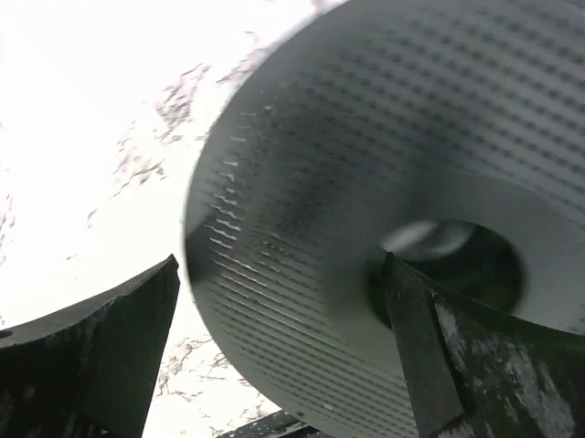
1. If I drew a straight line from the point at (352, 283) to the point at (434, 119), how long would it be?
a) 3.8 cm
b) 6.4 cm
b) 6.4 cm
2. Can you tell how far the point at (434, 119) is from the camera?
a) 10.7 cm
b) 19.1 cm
a) 10.7 cm
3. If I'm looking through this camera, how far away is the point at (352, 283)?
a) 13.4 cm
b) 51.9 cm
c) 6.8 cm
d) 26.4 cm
a) 13.4 cm
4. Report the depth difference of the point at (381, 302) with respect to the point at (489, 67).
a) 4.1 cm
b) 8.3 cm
a) 4.1 cm
